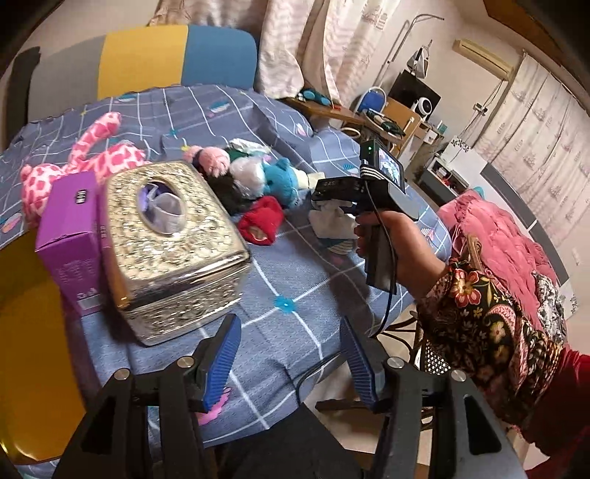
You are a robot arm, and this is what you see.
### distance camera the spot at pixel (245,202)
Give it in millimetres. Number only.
350

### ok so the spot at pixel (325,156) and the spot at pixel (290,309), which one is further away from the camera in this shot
spot at pixel (325,156)

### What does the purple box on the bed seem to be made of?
It seems to be made of cardboard.

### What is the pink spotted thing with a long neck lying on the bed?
A stuffed toy giraffe

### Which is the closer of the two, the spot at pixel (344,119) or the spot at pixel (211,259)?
spot at pixel (211,259)

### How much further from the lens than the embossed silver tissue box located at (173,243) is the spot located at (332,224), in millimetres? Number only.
213

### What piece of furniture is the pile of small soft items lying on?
The bed

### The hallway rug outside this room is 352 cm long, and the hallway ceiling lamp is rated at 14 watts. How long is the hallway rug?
The hallway rug is 352 cm long.

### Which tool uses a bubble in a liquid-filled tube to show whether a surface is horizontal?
A spirit level

